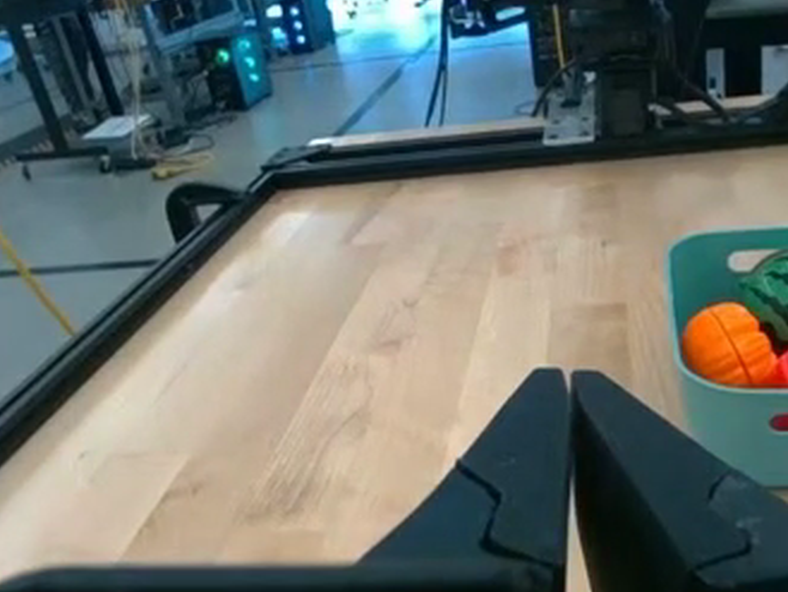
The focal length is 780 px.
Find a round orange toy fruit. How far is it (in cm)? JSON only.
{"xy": [726, 348], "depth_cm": 35.8}
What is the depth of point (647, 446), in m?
0.080
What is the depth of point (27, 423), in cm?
44.6
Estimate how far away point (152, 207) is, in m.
3.491
